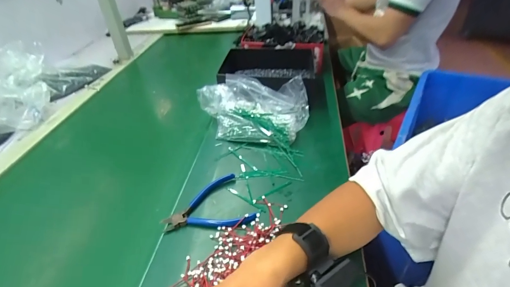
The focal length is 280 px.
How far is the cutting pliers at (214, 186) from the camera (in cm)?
46.0
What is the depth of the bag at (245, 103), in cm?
61.9
